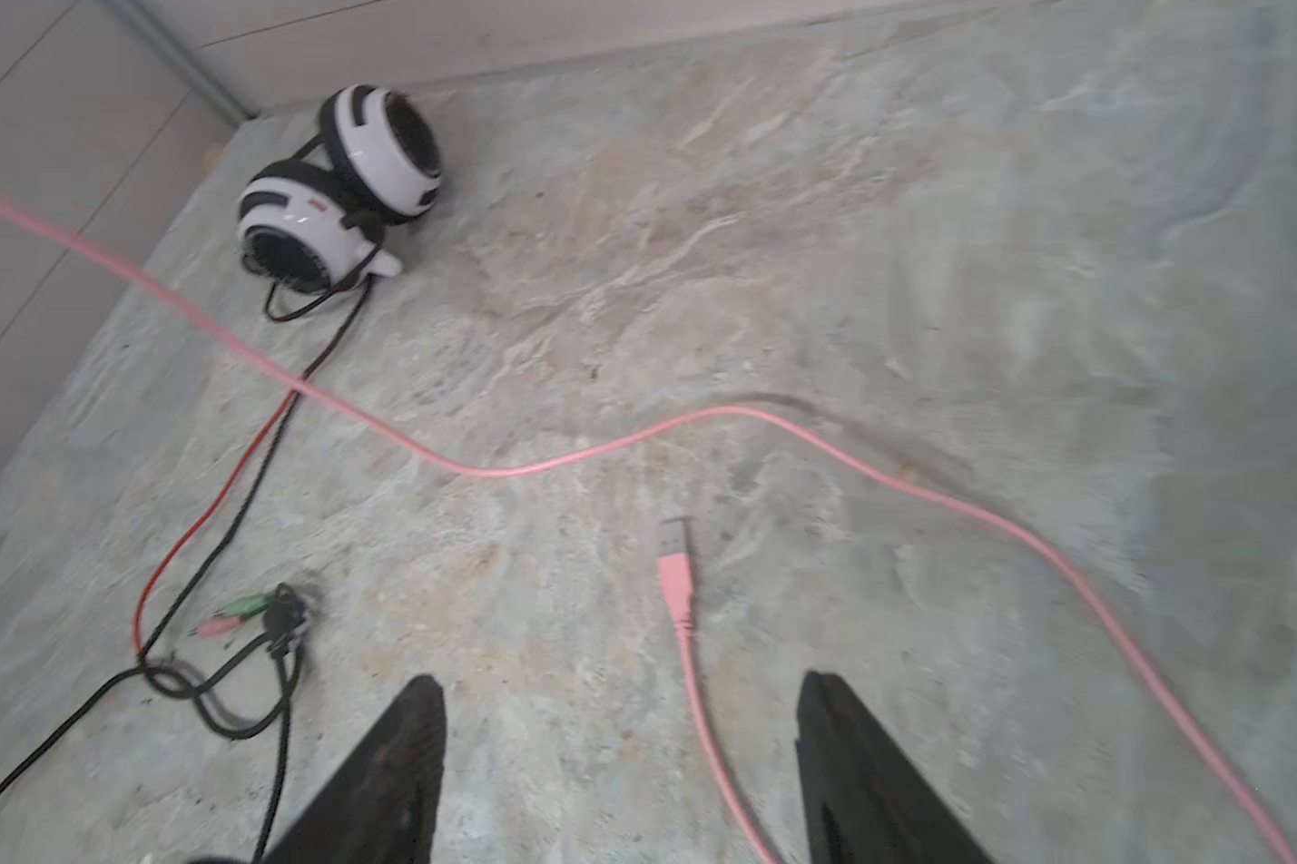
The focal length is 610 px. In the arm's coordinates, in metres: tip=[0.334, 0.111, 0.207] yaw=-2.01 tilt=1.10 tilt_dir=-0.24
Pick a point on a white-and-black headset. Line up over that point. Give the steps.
White-and-black headset: pixel (316, 215)
Where the gripper would land: (793, 768)
Gap right in the image ≈ -0.271 m
Gap up in the image ≈ 0.316 m
Image right, in the arm's axes = (cos(yaw), sin(yaw)) = (cos(-2.01), sin(-2.01)) = (-0.425, -0.905)
Image up, in the arm's axes = (-sin(yaw), cos(yaw)) = (0.905, -0.425)
Move = gap right * image right + gap up * image up = -0.271 * (-0.425, -0.905) + 0.316 * (0.905, -0.425) = (0.401, 0.111) m
New position = tip + move = (0.334, 0.111) + (0.401, 0.111) = (0.735, 0.222) m
Distance to move = sqrt(0.401^2 + 0.111^2) = 0.416 m
Lined up to begin with (within 0.02 m)? 0.416 >= 0.02, so no
